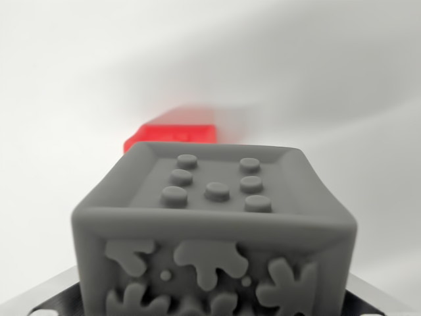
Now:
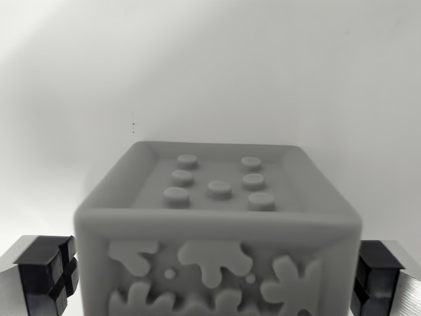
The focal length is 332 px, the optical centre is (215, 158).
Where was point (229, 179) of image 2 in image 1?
moved
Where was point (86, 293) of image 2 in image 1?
moved
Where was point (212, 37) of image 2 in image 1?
out of view
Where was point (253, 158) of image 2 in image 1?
moved
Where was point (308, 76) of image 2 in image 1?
out of view
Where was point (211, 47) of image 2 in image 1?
out of view
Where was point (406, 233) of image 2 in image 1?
out of view
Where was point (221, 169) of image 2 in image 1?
moved
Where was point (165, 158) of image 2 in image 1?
moved
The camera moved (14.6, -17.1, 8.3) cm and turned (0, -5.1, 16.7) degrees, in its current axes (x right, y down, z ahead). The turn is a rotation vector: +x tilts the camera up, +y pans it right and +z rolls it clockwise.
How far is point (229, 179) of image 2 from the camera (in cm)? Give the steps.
Match in image 1: it moved, so can't triangulate
Estimated depth ≈ 8.6 cm
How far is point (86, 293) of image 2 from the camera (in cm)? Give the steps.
Match in image 1: it moved, so can't triangulate
Estimated depth ≈ 6.9 cm
